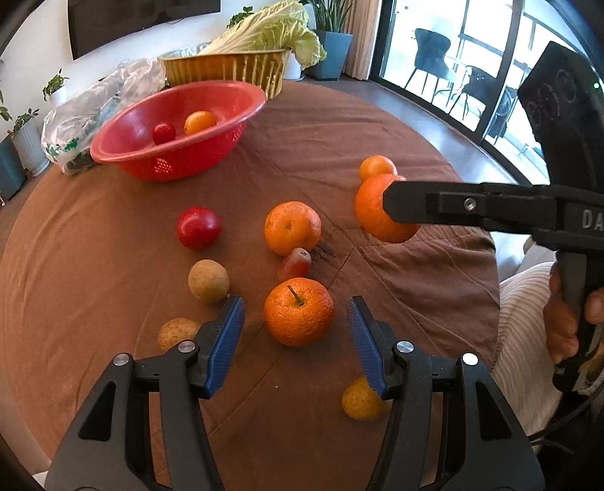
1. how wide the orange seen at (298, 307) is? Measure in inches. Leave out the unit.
1.4
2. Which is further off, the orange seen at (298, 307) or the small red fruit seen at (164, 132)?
small red fruit
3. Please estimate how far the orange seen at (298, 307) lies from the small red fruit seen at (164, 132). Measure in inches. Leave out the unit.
9.9
